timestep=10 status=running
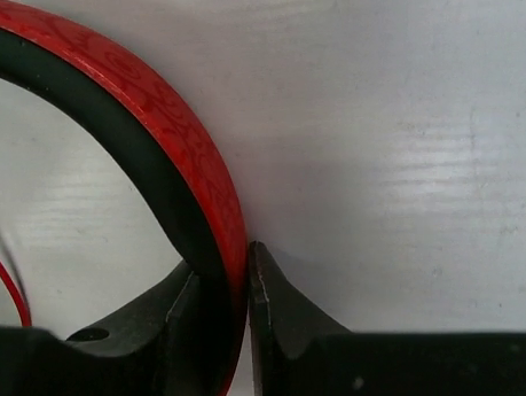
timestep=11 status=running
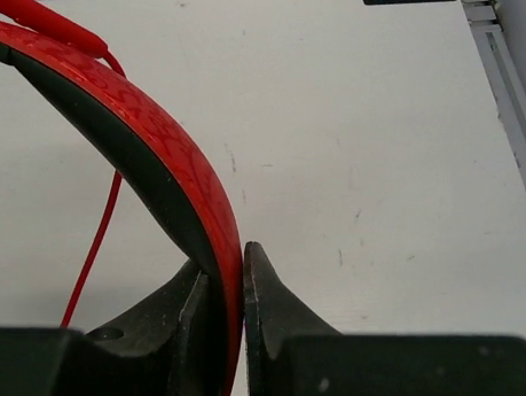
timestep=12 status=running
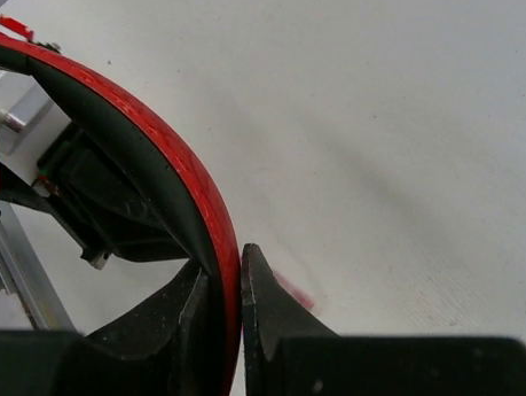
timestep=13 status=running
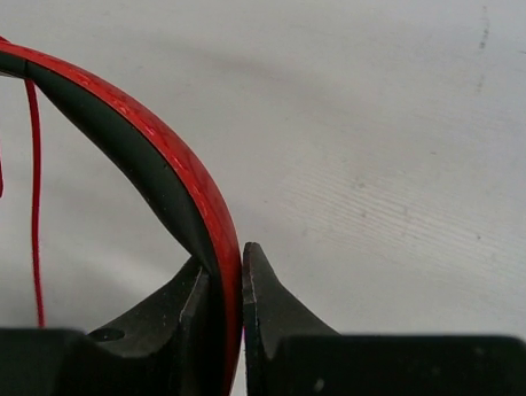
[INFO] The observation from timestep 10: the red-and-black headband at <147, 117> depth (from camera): 105 mm
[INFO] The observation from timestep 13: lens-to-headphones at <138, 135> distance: 111 mm
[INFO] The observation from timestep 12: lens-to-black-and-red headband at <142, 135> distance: 111 mm
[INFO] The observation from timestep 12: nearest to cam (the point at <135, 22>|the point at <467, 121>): the point at <467, 121>
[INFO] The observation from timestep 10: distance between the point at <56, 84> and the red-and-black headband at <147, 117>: 22 mm
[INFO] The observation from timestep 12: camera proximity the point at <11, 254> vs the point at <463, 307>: the point at <463, 307>
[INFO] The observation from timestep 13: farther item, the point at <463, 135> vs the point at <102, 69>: the point at <102, 69>
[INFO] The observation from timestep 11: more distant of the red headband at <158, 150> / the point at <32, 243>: the point at <32, 243>
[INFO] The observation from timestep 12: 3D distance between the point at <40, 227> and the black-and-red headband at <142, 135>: 470 mm
